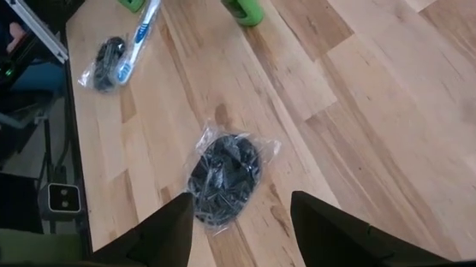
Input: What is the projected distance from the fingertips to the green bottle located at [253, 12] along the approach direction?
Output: About 24.2cm.
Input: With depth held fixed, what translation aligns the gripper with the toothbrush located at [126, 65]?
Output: 15.3cm left / 3.4cm up.
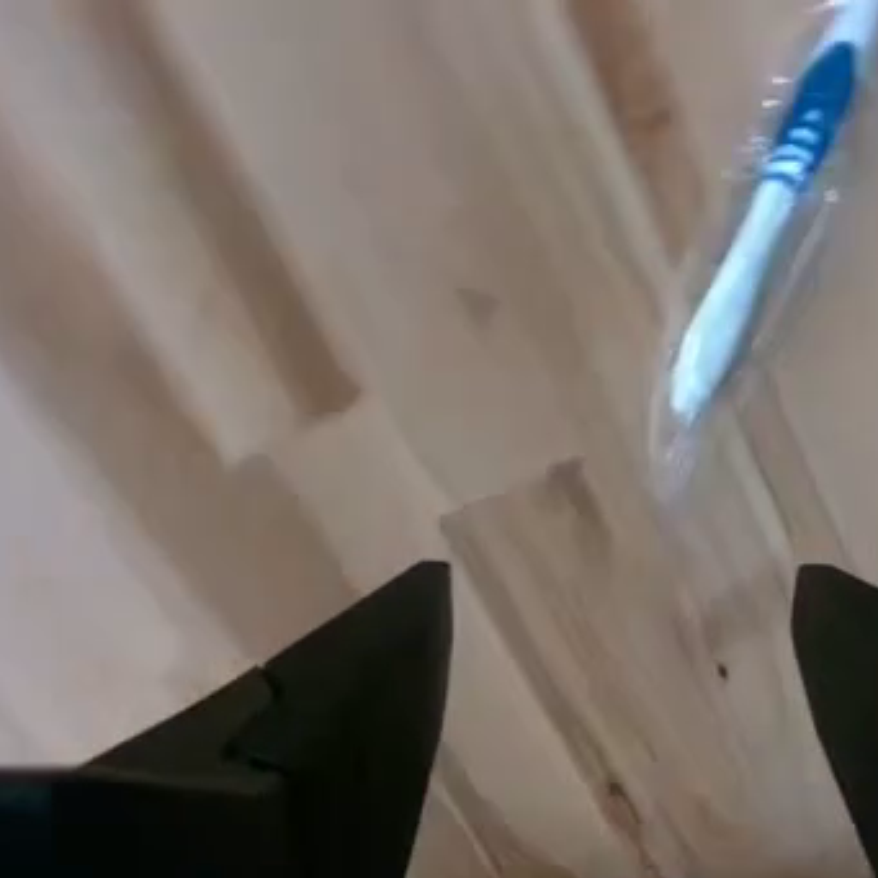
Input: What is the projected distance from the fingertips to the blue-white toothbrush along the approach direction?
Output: About 11.6cm.
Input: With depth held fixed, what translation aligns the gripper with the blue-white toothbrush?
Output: 3.2cm right / 1.6cm up.
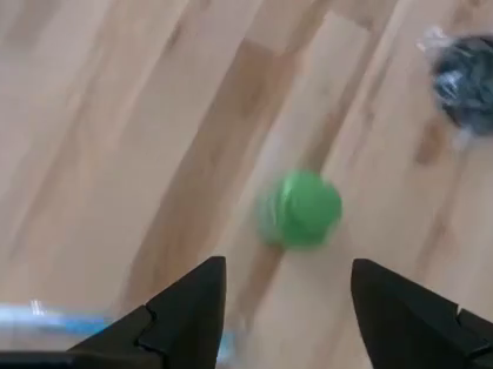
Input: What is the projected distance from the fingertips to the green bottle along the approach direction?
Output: About 5.5cm.
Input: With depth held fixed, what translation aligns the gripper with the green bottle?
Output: 0.9cm right / 0.4cm up.
